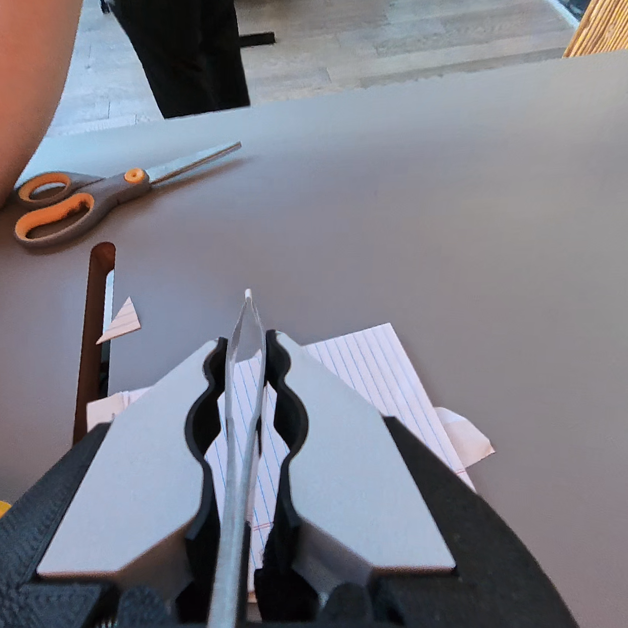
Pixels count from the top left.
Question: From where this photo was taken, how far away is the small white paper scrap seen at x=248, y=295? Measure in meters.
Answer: Depth: 0.272 m.

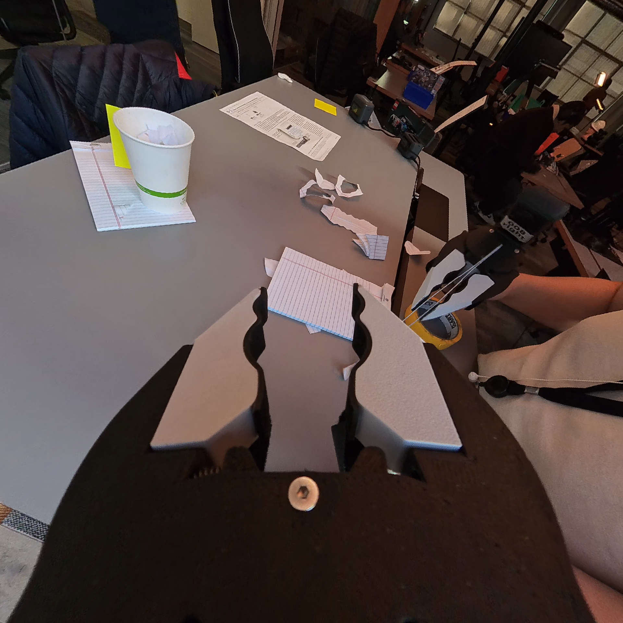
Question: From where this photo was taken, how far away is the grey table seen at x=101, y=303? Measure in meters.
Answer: Depth: 0.303 m.

